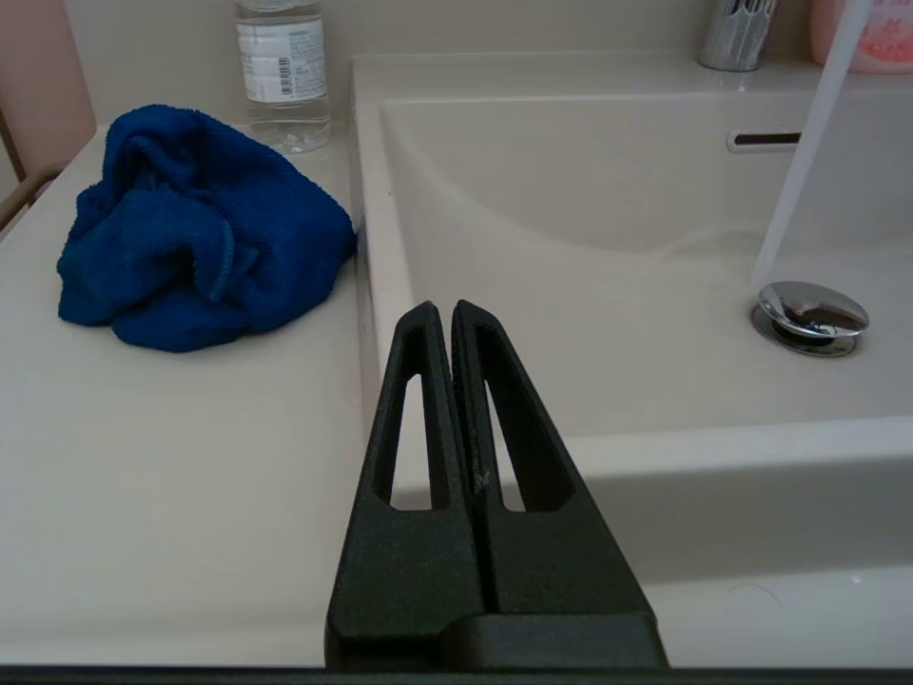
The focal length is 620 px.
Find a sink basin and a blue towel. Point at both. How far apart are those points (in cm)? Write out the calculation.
Sink basin: at (638, 362), depth ≈ 39.2 cm
Blue towel: at (201, 232), depth ≈ 25.9 cm
Gap across the image ≈ 24.4 cm
Depth gap = 39.2 - 25.9 = 13.3 cm
Total distance = √(gap across the image² + depth gap²) = √(24.4² + 13.3²) = 27.8 cm
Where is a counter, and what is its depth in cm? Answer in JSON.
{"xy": [19, 458], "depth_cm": 25.0}
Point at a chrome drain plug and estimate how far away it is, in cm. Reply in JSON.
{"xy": [812, 311], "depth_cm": 42.5}
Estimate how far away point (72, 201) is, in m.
0.43
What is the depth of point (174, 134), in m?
0.30
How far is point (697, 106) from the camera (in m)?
0.45
